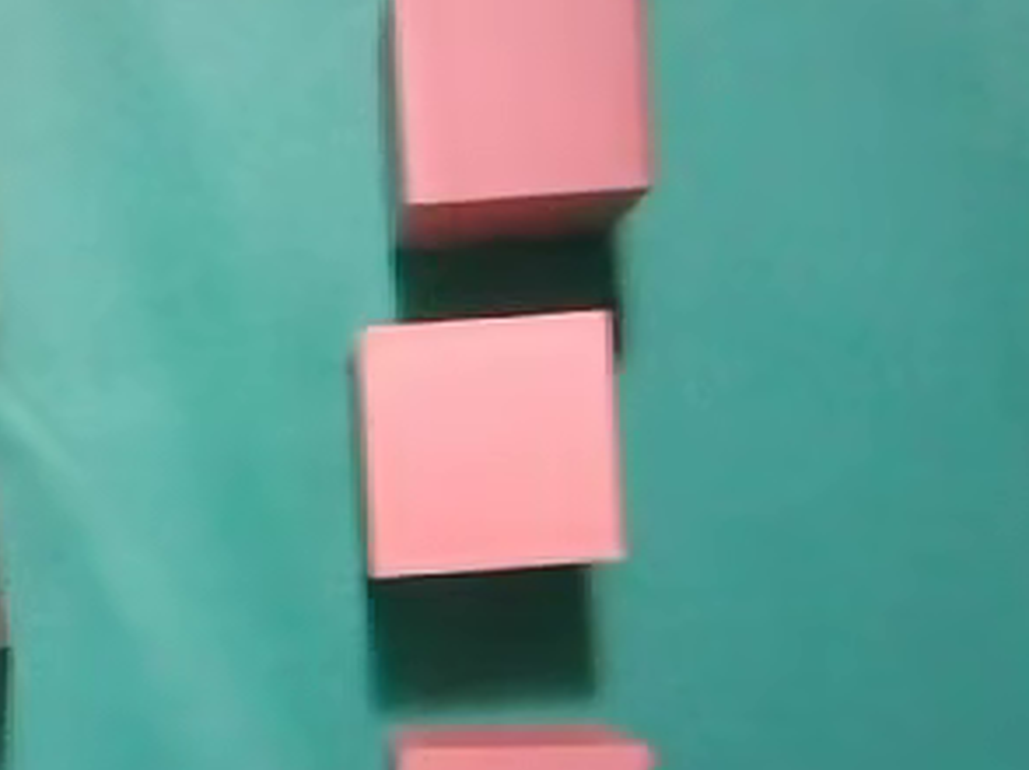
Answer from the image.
| gripper opening for the block at 488,414 | 0.030 meters |
